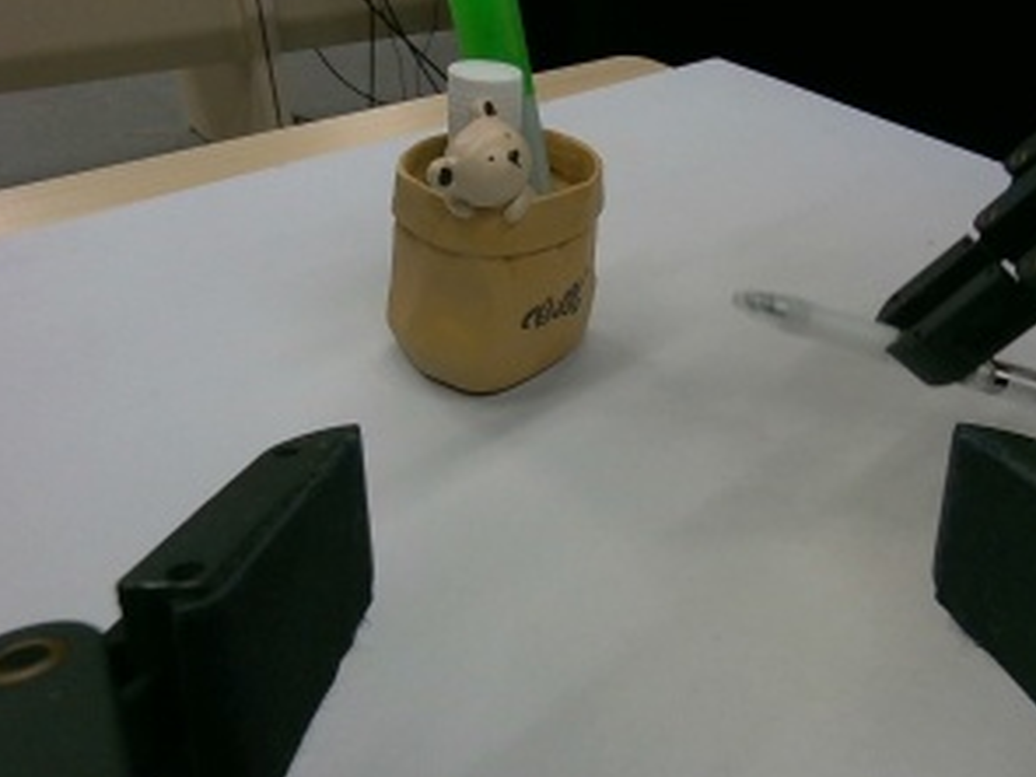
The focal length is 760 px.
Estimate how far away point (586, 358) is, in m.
0.321
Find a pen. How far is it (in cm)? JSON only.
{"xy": [803, 316], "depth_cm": 25.8}
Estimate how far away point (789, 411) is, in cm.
30.7
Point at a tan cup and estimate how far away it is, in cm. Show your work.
Pixel: (495, 278)
Opposite edges: (395, 256), (594, 263)
Size in pixels = sqrt((594 - 395)^2 + (263 - 256)^2) = 199 px
Physical size ≈ 7.5 cm
Distance from the camera = focal length * physical size / size in pixels = 760 * 7.5 / 199 = 28.6 cm
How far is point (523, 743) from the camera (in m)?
0.195
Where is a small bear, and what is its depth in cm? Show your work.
Pixel: (477, 176)
Opposite edges: (457, 215), (518, 134)
Size in pixels = sqrt((518 - 457)^2 + (215 - 134)^2) = 101 px
Physical size ≈ 3.2 cm
Distance from the camera = focal length * physical size / size in pixels = 760 * 3.2 / 101 = 24.1 cm
